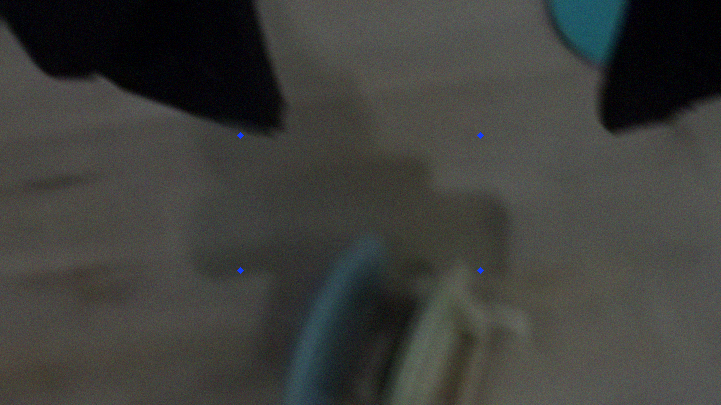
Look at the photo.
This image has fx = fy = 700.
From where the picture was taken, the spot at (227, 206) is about 0.464 m away.
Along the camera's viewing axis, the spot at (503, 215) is 0.445 m out.
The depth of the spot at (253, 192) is 0.464 m.
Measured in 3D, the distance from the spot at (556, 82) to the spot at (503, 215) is 0.098 m.
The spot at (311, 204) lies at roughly 0.459 m from the camera.
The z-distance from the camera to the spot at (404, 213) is 0.452 m.
